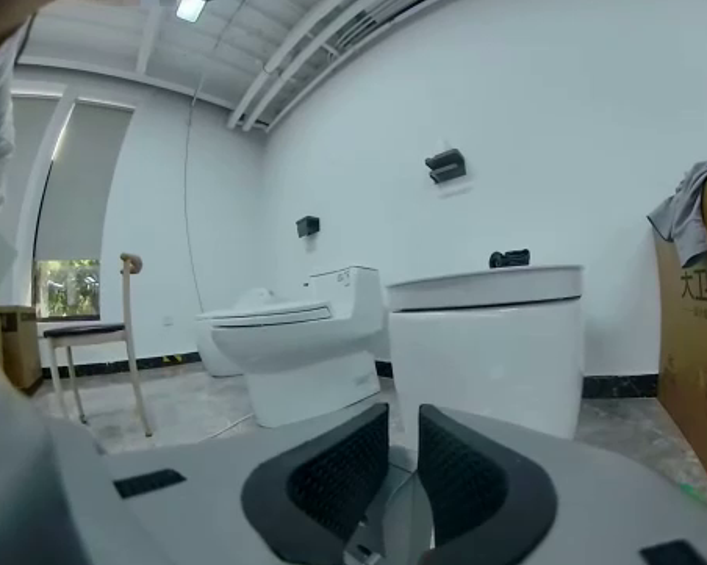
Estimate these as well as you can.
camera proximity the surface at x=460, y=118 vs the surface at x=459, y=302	the surface at x=459, y=302
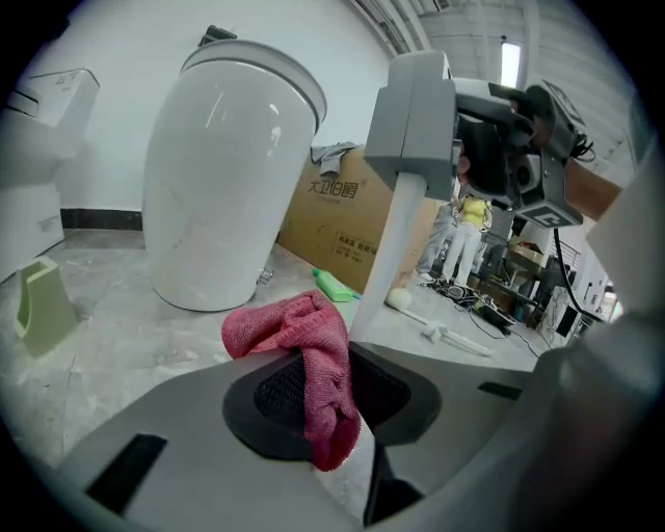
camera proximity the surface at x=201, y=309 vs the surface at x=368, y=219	the surface at x=201, y=309
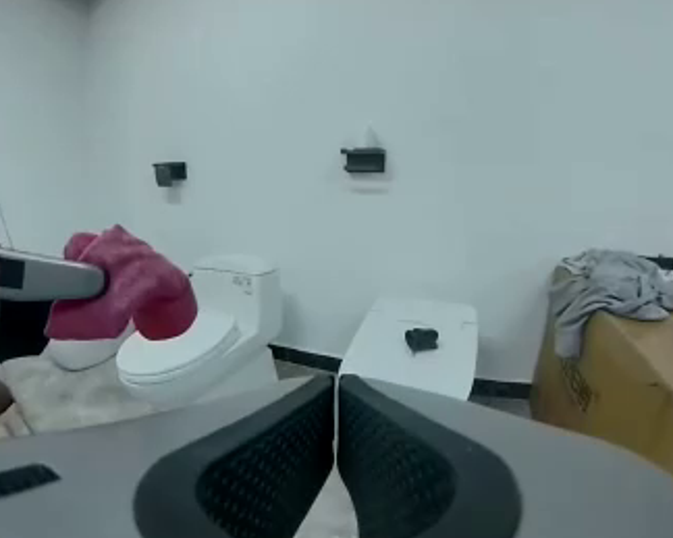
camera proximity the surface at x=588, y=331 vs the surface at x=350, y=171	the surface at x=588, y=331
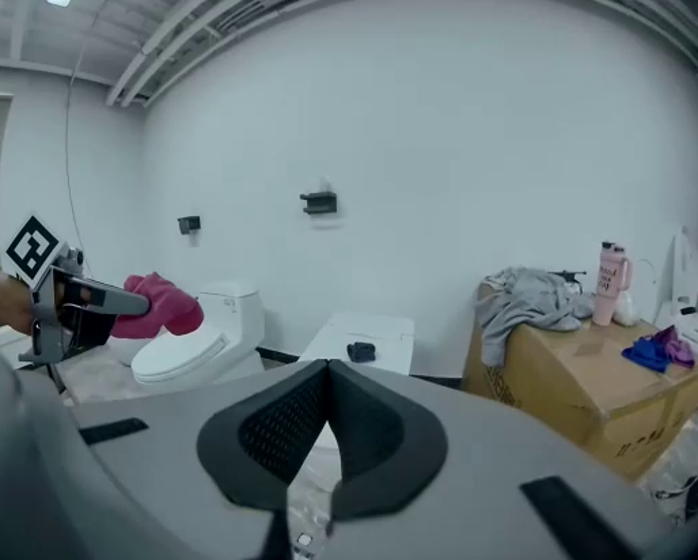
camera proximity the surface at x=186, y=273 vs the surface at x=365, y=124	the surface at x=365, y=124
